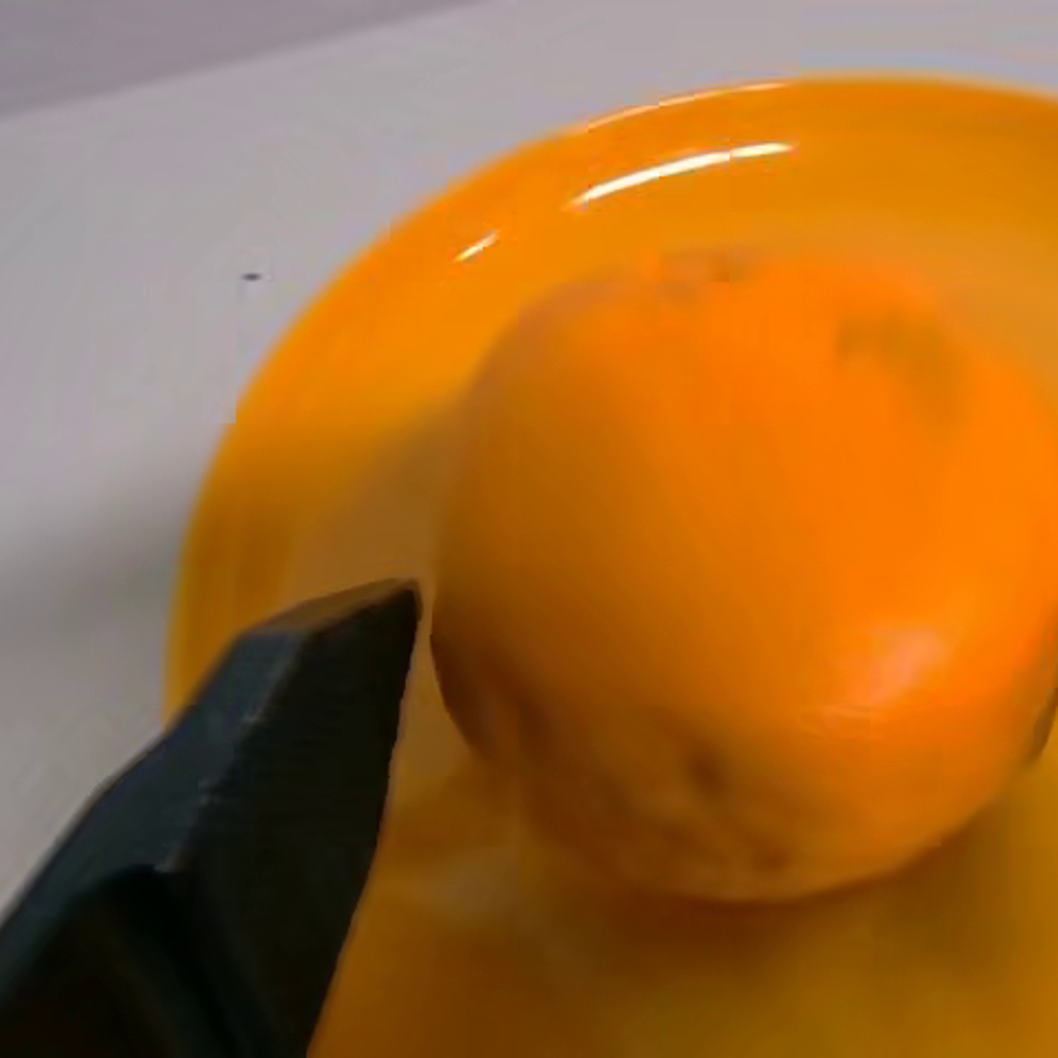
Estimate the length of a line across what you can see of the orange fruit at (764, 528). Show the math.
Actual size ≈ 6.4 cm
Opposite edges: (728, 901), (792, 256)
Size in pixels = √((792 - 728)² + (901 - 256)²) = 648 px
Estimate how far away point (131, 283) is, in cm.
19.6
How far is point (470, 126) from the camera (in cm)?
22.3
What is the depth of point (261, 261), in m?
0.197
